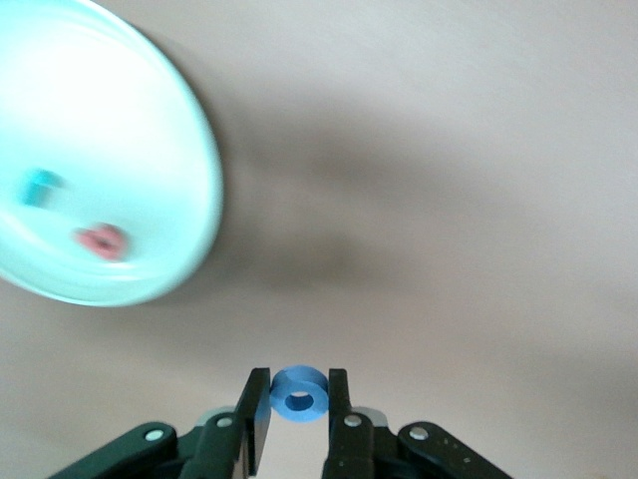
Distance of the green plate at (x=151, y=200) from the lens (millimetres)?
262 mm

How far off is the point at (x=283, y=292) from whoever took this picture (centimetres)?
29.1 cm

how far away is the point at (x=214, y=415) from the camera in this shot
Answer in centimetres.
11.9 cm

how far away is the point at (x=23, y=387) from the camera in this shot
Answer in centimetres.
35.4 cm

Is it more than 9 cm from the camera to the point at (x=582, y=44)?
Yep

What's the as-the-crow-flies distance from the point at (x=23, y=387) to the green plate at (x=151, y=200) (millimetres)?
245 mm

